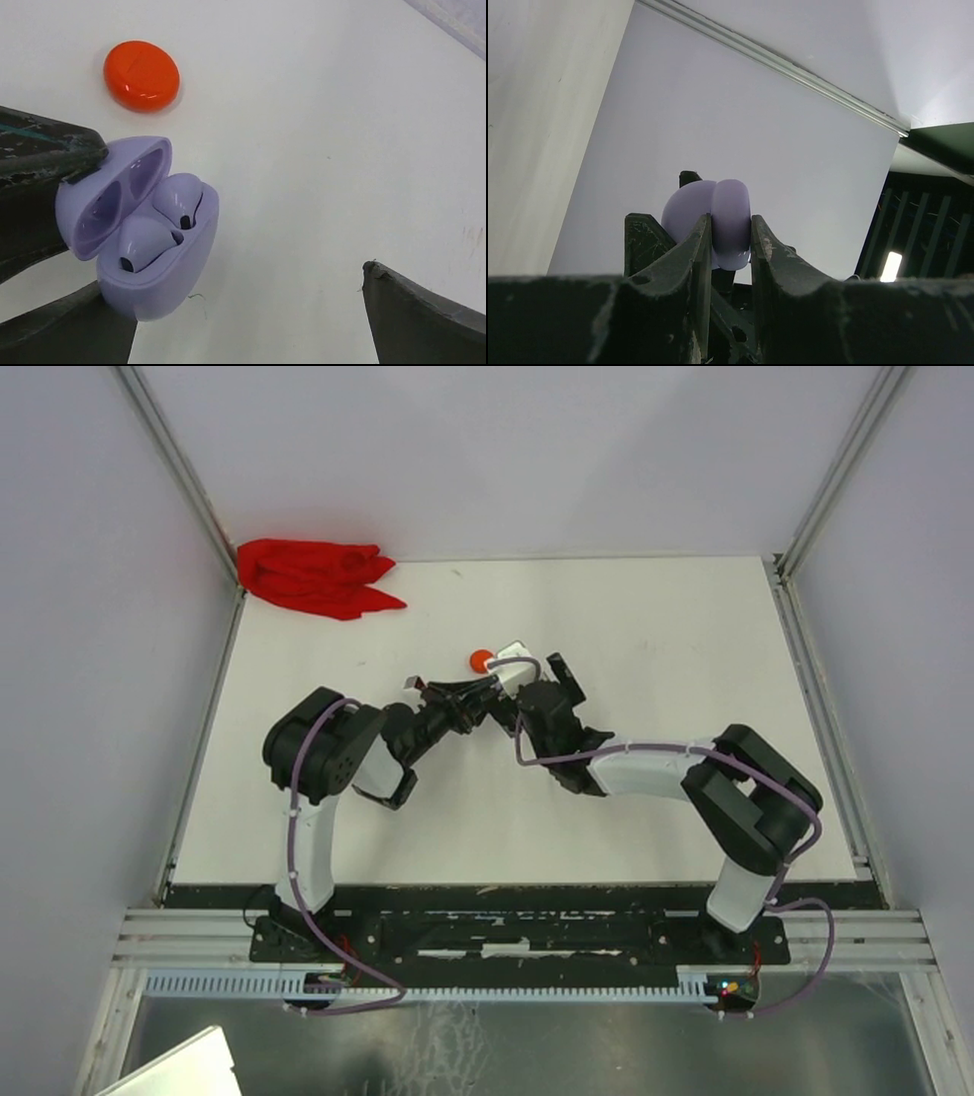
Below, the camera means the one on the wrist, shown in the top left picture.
Q: Identify the one closer to the camera: the round orange-red disc @ <142, 76> or the white table @ <357, 135>.
A: the round orange-red disc
Q: Any idea how wide the round orange-red disc @ <142, 76> is? (Unit: m) A rough figure will do.
A: around 0.05m
